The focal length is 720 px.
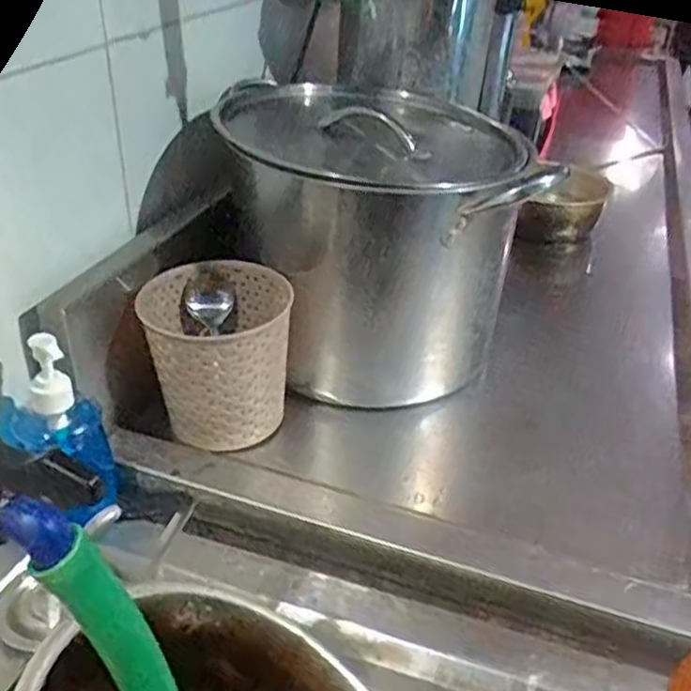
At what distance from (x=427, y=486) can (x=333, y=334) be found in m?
0.177

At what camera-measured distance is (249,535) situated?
0.626 metres

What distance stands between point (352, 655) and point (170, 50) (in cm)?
57.0

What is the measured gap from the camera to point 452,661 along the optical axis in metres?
0.527

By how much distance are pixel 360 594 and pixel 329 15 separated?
0.690 m

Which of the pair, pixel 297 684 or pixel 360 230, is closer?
pixel 297 684

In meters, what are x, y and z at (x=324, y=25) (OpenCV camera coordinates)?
(-0.027, -0.403, 0.910)

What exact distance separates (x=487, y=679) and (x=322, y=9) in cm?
76.8

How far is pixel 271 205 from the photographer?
2.240 ft

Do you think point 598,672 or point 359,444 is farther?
point 359,444

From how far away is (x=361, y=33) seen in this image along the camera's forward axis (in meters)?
0.880

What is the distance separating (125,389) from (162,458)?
9.3 cm

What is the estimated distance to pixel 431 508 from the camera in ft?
2.119

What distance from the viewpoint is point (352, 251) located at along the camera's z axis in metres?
0.676

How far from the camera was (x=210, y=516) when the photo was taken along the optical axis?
2.074 feet

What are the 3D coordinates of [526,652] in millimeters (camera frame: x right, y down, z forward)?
(135, 229, 538)

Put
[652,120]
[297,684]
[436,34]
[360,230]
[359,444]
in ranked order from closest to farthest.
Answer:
[297,684]
[360,230]
[359,444]
[436,34]
[652,120]

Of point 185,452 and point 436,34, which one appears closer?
point 185,452

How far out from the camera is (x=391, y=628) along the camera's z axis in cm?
54.4

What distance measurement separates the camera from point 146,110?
0.692 meters

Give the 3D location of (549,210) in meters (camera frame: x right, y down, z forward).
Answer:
(0.304, -0.200, 1.073)

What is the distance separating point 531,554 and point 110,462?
1.182 ft

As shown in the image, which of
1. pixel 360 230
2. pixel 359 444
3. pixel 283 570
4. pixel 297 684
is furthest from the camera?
pixel 359 444
